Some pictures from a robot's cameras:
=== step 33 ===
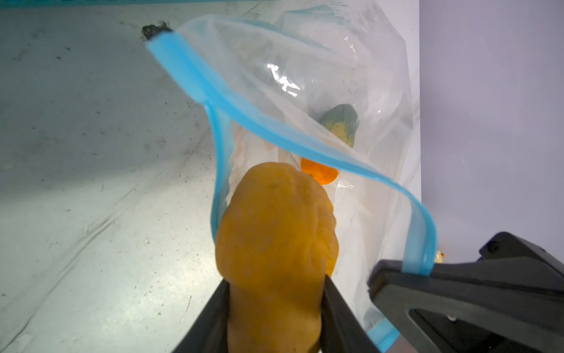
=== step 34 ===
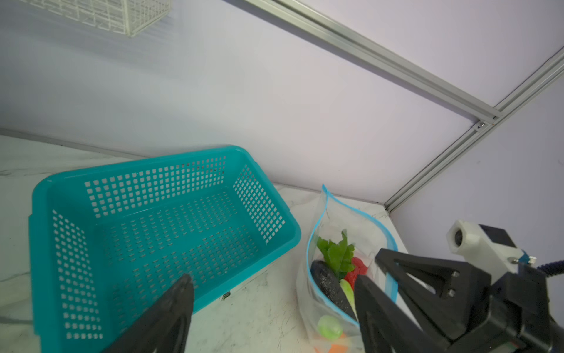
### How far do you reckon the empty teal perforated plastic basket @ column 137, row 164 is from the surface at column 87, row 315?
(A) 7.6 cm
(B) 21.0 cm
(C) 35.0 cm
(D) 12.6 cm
B

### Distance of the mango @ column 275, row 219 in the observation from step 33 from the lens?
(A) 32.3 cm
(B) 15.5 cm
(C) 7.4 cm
C

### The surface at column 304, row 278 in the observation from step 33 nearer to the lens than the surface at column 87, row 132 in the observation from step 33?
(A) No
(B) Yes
B

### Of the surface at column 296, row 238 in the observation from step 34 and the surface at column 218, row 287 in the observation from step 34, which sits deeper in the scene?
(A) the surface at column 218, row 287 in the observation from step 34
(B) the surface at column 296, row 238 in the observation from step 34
B

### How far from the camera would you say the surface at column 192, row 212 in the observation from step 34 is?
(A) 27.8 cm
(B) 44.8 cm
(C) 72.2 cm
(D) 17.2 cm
B

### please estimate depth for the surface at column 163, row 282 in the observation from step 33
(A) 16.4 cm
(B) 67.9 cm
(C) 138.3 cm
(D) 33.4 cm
A

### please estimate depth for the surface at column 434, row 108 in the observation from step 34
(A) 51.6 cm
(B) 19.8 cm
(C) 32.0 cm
A

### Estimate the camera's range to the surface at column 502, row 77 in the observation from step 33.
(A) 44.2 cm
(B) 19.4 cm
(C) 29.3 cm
A

